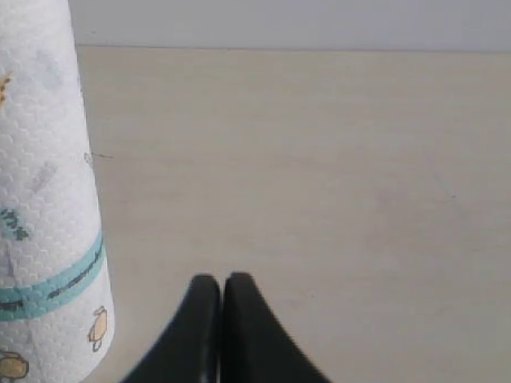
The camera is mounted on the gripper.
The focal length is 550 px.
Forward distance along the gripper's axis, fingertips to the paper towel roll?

10 cm

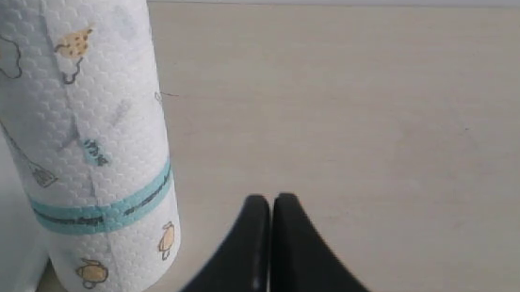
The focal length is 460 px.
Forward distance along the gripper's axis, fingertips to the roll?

10 cm

